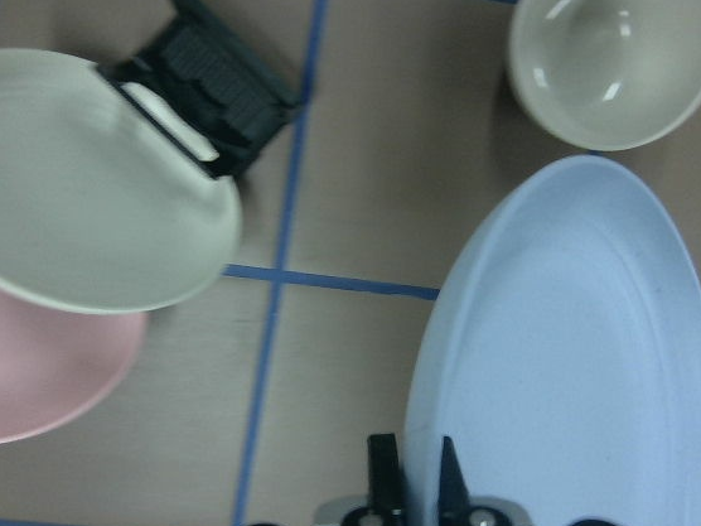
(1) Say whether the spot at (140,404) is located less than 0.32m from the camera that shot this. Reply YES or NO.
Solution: NO
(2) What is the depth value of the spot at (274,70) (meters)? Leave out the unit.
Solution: 0.447
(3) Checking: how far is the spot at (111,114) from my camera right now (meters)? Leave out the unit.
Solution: 0.419
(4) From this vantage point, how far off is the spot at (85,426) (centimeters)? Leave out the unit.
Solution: 48.7
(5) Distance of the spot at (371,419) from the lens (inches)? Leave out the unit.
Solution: 19.8
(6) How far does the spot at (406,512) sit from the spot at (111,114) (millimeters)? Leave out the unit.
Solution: 379
